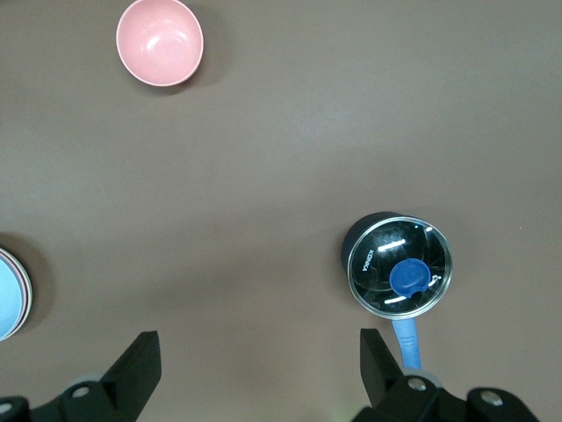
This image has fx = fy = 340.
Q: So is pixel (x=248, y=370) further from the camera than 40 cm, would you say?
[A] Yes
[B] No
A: A
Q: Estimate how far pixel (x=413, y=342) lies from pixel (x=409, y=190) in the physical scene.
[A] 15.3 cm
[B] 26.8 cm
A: B
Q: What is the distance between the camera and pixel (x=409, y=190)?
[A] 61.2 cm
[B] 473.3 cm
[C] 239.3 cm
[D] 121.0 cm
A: A
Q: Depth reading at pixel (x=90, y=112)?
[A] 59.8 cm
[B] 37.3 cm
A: A
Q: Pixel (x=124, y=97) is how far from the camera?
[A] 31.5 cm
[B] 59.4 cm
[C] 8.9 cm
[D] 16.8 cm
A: B
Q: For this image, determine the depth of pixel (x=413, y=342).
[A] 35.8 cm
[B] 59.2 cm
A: B
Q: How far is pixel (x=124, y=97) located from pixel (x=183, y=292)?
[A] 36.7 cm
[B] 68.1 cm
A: A
